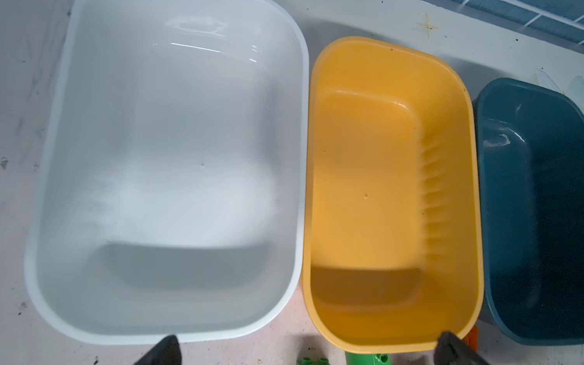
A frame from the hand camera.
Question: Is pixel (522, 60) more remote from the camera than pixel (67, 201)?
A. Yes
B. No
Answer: A

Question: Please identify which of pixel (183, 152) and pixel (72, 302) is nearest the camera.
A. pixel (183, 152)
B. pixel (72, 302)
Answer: B

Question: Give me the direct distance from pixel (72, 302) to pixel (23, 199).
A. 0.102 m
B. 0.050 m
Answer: A

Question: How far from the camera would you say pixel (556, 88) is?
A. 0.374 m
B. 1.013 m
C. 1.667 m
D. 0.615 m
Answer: A

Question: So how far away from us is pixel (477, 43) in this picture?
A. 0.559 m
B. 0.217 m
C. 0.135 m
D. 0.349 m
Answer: D

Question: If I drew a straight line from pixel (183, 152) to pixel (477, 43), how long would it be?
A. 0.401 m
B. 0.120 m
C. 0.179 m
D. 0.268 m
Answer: A

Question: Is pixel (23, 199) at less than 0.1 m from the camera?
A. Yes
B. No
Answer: B

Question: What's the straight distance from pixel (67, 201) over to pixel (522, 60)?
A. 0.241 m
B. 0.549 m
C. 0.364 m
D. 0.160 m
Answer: B

